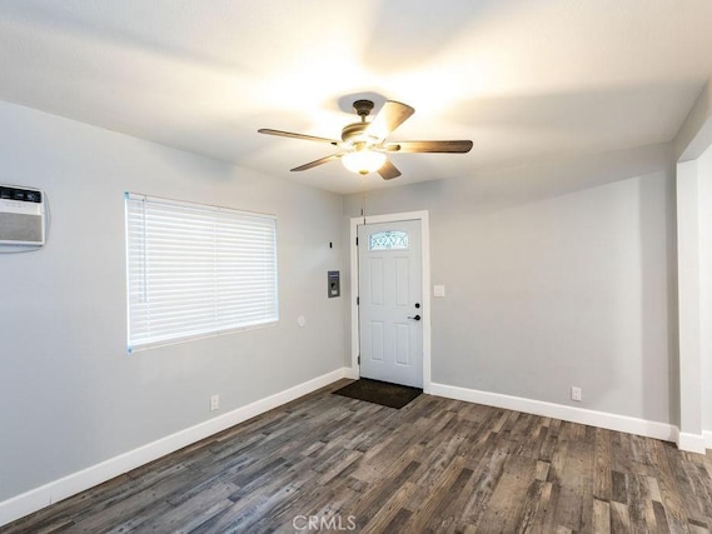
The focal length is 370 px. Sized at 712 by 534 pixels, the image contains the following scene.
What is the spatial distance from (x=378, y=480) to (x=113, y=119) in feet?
9.88

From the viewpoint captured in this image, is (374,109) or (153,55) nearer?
(153,55)

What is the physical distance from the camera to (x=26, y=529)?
6.77ft

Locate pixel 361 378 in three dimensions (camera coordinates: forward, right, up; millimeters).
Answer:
(4750, 62, -1446)

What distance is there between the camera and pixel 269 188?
383 centimetres

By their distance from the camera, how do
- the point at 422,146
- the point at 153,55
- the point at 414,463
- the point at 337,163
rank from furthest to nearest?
the point at 337,163 → the point at 414,463 → the point at 422,146 → the point at 153,55

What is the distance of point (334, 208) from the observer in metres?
4.74

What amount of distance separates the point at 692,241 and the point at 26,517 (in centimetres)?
488

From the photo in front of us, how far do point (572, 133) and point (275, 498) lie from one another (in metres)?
3.32

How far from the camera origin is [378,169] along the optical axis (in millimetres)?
2407

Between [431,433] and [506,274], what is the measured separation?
1.72 metres

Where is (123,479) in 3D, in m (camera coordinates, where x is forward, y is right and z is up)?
(2.54, -1.62, -1.48)

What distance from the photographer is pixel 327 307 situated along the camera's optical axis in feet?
15.1

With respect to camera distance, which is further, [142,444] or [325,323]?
[325,323]

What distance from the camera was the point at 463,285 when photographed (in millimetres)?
3987

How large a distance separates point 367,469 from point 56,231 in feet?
8.70

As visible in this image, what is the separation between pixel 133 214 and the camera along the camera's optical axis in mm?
2740

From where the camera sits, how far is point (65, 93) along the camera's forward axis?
206 centimetres

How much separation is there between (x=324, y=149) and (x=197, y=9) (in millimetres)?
1654

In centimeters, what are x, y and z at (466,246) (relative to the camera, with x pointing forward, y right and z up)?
(397, 119, 22)

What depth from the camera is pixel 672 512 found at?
2167 mm

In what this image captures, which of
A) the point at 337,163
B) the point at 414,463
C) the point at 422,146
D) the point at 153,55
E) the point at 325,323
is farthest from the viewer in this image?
the point at 325,323

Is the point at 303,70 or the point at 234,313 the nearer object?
the point at 303,70
